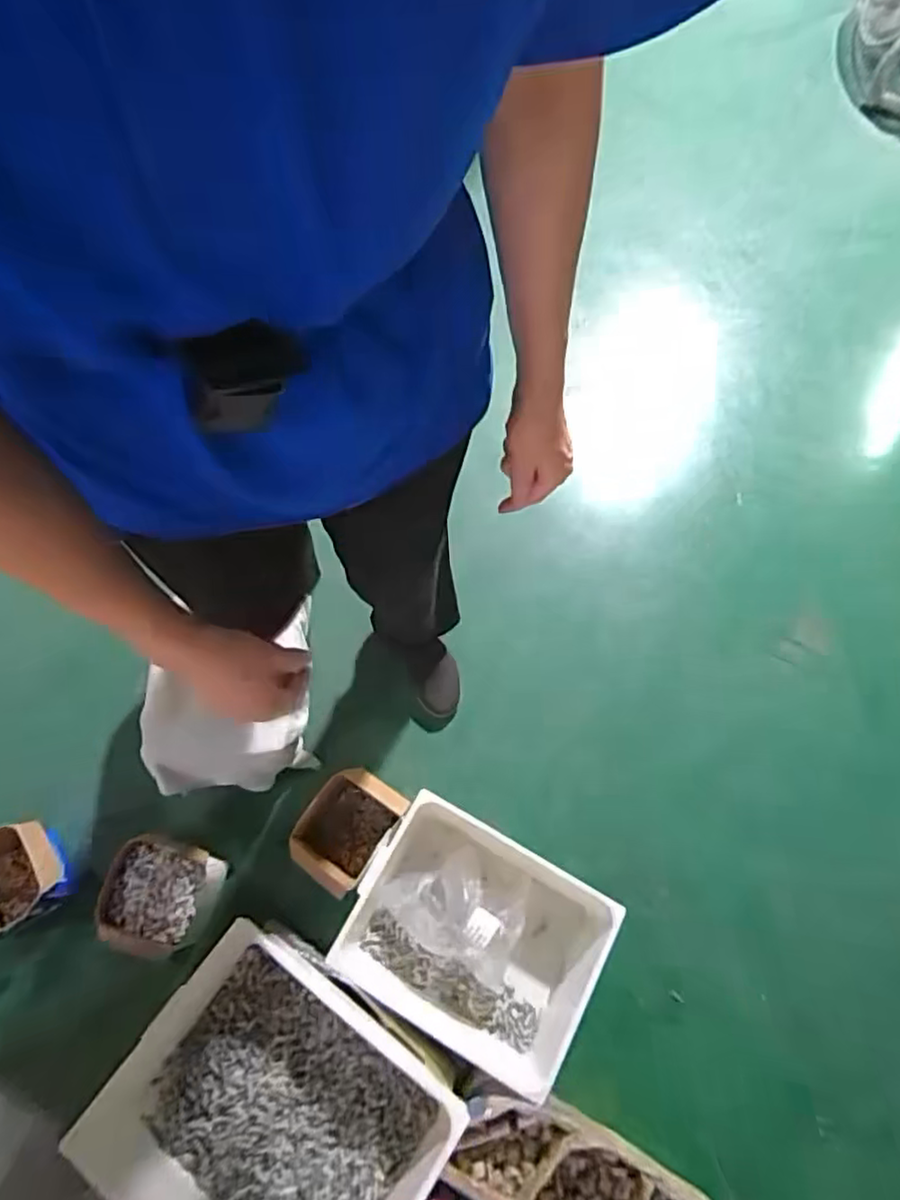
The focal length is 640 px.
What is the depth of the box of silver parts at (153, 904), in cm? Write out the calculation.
Edges: (179, 842), (137, 956)
Actual span ~ 19.2 cm
Span in the image = sqrt((179 - 137)**2 + (956 - 842)**2) = 121 px
Depth = focal length * actual span / span in the image = 640 * 19.2 / 121 = 101.6 cm
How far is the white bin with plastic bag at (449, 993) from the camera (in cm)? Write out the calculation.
Edges: (363, 874), (586, 1007)
Actual span ~ 41.2 cm
Span in the image = sqrt((586 - 363)**2 + (1007 - 874)**2) = 260 px
Depth = focal length * actual span / span in the image = 640 * 41.2 / 260 = 101.4 cm
